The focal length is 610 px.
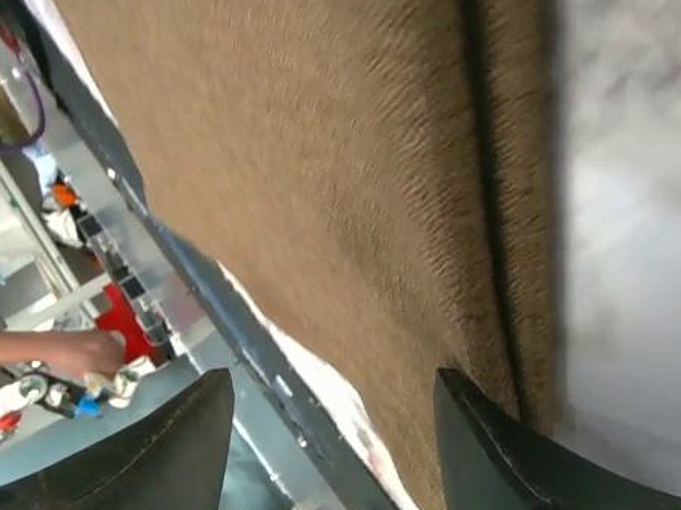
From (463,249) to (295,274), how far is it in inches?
4.27

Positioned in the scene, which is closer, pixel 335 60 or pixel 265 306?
pixel 335 60

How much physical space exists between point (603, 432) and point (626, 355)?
0.024 meters

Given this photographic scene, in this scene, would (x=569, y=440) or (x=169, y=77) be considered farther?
(x=169, y=77)

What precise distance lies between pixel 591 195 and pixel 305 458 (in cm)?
41.6

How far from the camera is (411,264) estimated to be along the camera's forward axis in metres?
0.127

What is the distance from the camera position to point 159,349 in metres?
1.130

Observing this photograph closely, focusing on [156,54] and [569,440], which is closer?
[569,440]

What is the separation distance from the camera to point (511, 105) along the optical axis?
0.267ft

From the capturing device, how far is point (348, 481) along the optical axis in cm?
36.8

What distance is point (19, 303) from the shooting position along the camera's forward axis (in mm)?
2290

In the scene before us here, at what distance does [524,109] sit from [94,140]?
1.394ft

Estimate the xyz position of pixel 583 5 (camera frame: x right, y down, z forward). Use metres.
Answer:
(0.027, -0.028, 0.069)

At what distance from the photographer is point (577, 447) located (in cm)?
12.0

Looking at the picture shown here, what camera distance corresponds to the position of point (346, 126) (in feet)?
0.397

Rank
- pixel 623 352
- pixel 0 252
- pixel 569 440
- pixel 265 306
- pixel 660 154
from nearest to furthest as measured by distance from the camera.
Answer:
pixel 660 154 → pixel 623 352 → pixel 569 440 → pixel 265 306 → pixel 0 252

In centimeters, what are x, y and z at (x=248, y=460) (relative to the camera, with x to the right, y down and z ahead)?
(-15.9, 35.4, 102.1)

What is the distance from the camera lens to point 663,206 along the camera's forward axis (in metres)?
0.073

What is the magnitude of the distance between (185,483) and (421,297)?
0.200ft

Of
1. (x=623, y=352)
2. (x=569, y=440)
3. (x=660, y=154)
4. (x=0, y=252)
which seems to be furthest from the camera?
(x=0, y=252)

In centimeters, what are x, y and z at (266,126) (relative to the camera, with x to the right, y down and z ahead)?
(-1.9, -3.3, 15.8)

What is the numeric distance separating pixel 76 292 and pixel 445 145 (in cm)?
222.9

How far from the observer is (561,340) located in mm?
105
